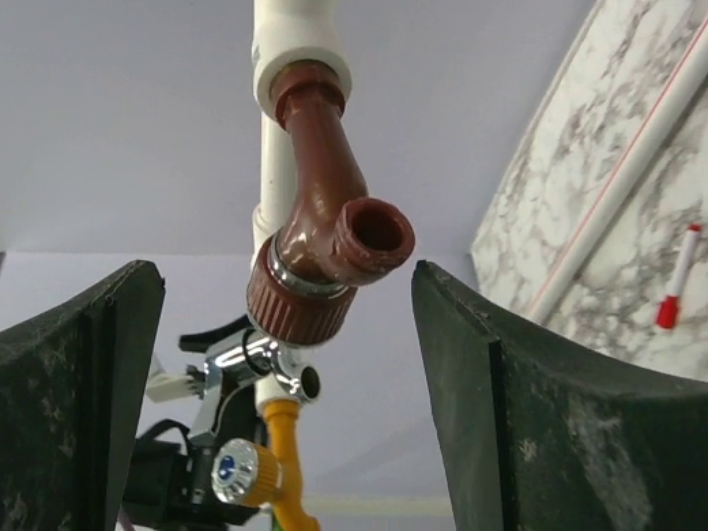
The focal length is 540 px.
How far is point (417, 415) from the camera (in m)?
0.905
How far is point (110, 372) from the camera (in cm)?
11.2
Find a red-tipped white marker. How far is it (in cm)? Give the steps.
Pixel: (669, 312)
Edge pixels: (664, 327), (693, 225)
Span in the image = √((693 - 664)² + (327 - 225)²) = 106 px
Actual span ≈ 10.2 cm
Distance from the camera = focal length × actual span / span in the image = 540 × 10.2 / 106 = 52.0 cm
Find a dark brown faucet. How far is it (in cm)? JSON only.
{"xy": [342, 238], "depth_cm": 13.1}
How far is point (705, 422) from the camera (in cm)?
4.3
